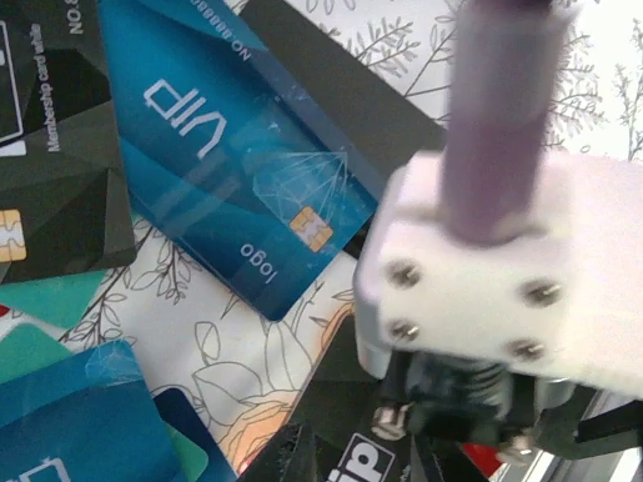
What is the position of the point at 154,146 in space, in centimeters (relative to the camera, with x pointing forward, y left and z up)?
(13.6, 4.1, 2.3)

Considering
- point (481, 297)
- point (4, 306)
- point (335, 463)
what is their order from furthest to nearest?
point (335, 463)
point (4, 306)
point (481, 297)

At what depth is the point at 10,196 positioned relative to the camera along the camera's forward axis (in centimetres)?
12.2

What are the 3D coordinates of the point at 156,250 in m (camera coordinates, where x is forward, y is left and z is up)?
(0.136, 0.040, -0.002)

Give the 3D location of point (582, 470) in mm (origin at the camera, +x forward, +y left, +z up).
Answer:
(183, -93, -82)

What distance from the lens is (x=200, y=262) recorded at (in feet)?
0.449

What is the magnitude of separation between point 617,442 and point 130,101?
17.0 centimetres

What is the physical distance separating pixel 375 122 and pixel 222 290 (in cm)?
6.8

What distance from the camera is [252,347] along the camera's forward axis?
5.55 inches

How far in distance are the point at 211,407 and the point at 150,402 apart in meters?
0.015

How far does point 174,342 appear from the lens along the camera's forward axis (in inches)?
5.27

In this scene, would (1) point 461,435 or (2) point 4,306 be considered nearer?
(1) point 461,435

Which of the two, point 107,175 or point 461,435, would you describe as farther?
point 107,175

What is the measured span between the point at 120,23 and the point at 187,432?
101mm

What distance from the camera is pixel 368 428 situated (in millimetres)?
149

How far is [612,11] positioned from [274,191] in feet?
0.556

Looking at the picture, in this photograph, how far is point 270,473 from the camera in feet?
0.241

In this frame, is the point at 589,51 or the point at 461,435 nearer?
the point at 461,435

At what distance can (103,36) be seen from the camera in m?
0.135

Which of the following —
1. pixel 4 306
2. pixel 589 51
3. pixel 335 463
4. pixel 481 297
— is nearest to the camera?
pixel 481 297

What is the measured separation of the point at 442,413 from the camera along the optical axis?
0.084 metres

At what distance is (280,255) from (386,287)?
7.5 centimetres

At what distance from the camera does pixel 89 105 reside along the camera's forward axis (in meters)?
0.131
